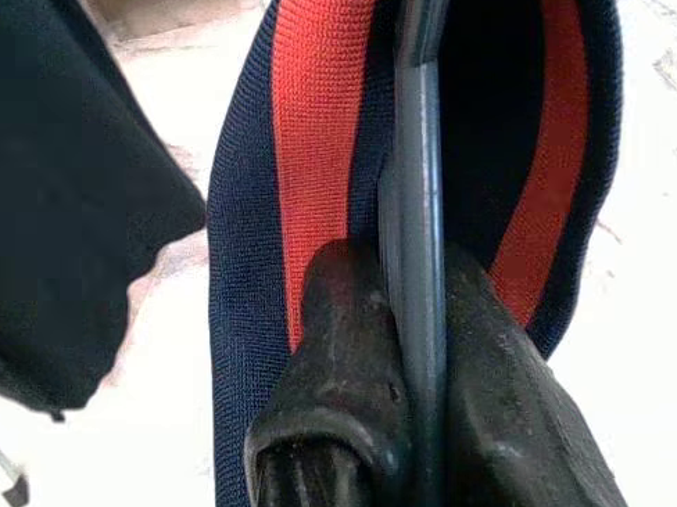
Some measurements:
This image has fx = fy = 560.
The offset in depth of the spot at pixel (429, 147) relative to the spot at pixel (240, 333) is -1.5 inches.
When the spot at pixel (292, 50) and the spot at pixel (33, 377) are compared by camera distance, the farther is the spot at pixel (33, 377).
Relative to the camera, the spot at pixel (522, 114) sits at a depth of 3.7 inches.
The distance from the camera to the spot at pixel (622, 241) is 34.0 inches.
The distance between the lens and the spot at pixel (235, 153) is 4.0 inches.
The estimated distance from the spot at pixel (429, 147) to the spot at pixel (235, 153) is 1.7 inches.
